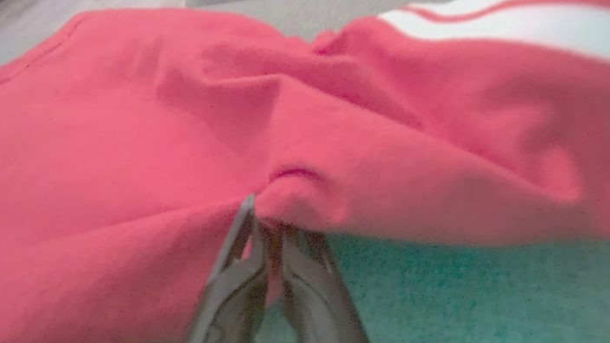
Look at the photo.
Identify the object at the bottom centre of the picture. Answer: It is a dark grey two-fingered gripper.
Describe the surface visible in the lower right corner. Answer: It is a teal green surface with a slightly mottled look.
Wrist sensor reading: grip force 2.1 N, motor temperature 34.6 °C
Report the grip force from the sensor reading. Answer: 2.1 N
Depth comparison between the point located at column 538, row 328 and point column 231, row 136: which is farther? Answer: point column 231, row 136
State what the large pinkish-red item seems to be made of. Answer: Soft fabric
